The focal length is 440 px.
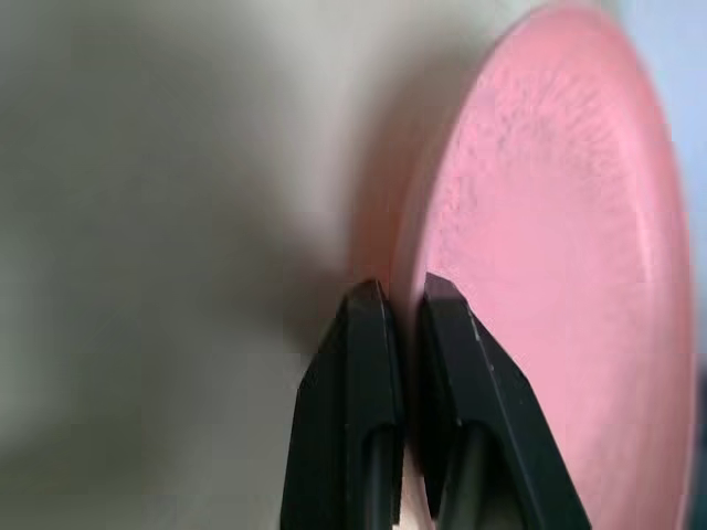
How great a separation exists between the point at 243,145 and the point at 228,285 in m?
0.03

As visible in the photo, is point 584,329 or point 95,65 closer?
point 95,65

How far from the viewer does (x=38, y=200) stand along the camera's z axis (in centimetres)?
7.1

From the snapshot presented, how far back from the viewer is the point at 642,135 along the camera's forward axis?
0.612ft

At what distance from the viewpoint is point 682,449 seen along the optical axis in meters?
0.18

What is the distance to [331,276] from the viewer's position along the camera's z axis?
0.11m

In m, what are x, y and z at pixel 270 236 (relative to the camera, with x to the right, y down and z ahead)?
(-0.018, -0.006, 0.103)

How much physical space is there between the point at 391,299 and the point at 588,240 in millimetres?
133

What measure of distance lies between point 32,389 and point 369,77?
11.1cm

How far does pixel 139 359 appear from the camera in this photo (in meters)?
0.08

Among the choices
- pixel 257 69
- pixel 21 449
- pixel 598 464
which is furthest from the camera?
pixel 598 464

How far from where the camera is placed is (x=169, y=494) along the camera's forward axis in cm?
7.7

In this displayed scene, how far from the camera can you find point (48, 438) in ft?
0.23

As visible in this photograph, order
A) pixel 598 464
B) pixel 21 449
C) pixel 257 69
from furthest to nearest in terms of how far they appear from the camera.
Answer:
1. pixel 598 464
2. pixel 257 69
3. pixel 21 449

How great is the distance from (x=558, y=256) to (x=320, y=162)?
101 mm

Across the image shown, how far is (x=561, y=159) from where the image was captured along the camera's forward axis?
164mm

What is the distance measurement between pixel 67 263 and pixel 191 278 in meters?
0.02

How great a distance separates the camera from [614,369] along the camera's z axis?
7.31 inches

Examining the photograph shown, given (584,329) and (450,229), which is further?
(584,329)

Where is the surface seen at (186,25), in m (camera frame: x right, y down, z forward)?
(-0.034, -0.051, 0.092)

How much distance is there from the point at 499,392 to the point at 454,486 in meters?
0.01

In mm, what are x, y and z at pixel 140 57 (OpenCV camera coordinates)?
(-41, -41, 85)

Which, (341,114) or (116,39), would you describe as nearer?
(116,39)
